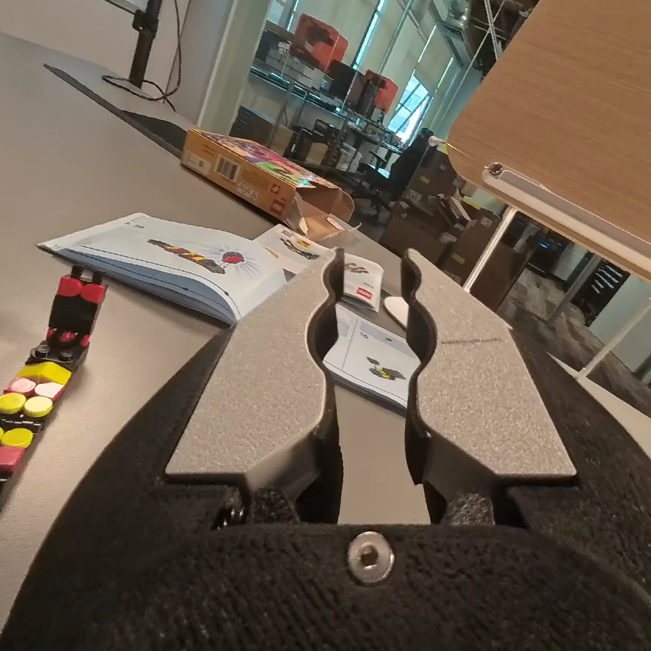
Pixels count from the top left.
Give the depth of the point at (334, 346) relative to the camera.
11.3 in
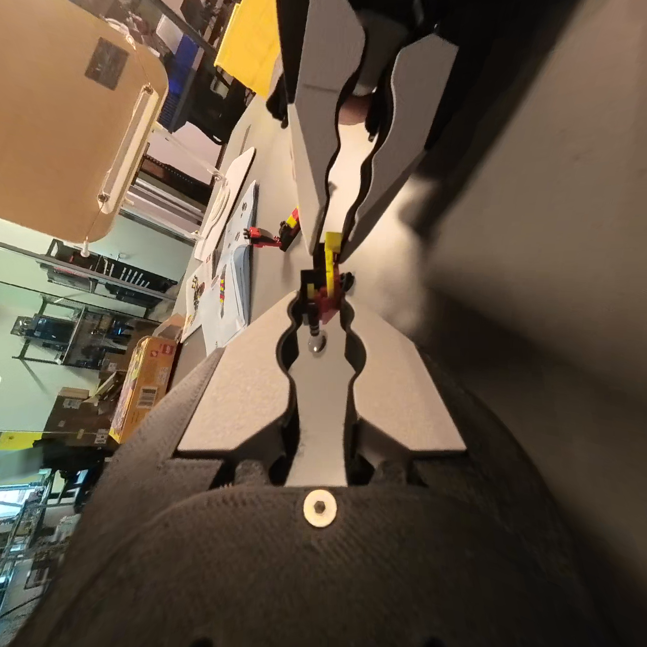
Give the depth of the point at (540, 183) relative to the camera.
4.5 in
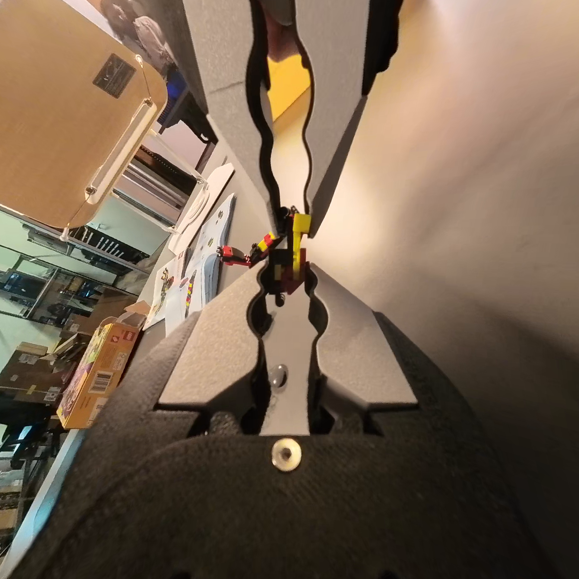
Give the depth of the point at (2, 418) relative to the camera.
104.7 in
